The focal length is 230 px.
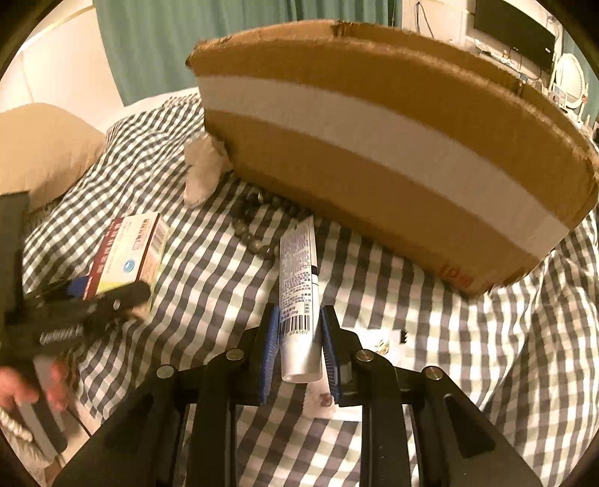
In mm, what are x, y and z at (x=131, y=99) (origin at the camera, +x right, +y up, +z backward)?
(-707, 643, -620)

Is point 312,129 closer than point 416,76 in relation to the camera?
No

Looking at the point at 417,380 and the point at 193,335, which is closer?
the point at 417,380

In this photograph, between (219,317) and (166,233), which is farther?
(166,233)

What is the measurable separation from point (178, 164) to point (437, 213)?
0.319m

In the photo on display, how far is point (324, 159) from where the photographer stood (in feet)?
0.414

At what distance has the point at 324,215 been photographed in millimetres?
192

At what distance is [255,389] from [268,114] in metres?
0.139

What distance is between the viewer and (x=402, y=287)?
0.532ft

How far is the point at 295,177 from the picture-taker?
0.154 m

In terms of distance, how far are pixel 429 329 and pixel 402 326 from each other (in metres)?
0.022

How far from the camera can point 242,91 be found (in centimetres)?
11.5

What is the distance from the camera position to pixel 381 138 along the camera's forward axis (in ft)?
0.309

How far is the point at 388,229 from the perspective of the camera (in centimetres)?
14.1

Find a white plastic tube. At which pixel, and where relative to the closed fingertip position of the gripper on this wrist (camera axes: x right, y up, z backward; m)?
(299, 288), offset (-0.001, 0.016, 0.004)

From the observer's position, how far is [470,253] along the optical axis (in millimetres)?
109

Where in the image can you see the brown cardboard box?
[374, 157]

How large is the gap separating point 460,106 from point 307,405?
0.178m

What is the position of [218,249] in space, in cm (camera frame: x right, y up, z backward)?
(-7.3, 0.2, -19.8)
